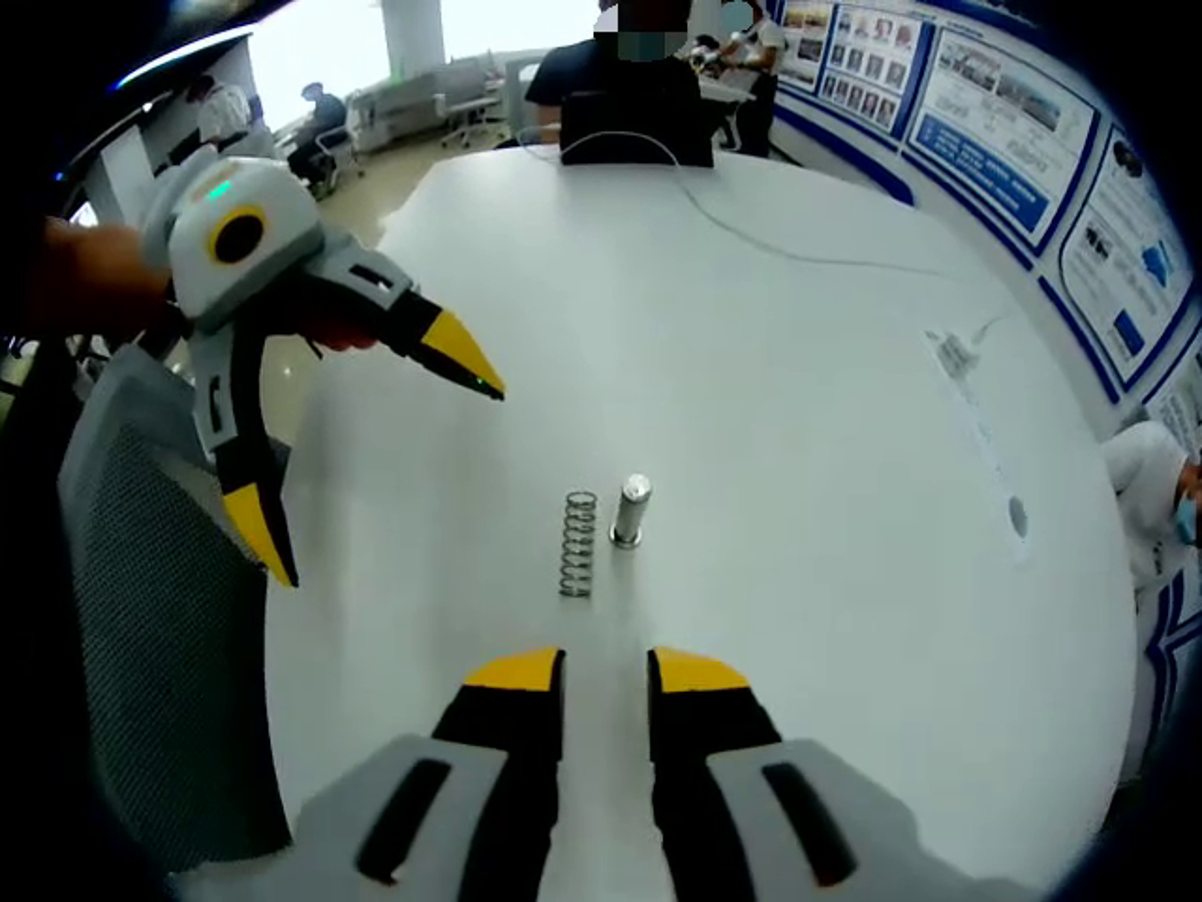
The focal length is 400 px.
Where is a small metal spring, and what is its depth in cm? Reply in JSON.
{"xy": [583, 502], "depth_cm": 20.8}
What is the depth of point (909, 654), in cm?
16.9
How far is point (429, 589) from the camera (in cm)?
18.4
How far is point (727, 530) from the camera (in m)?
0.206
